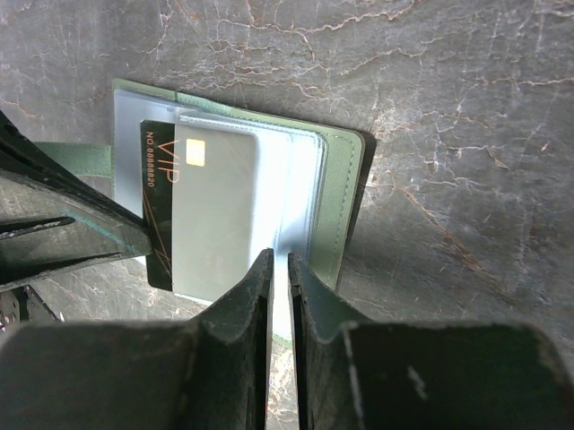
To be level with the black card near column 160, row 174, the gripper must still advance 0.035 m.
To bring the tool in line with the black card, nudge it left.
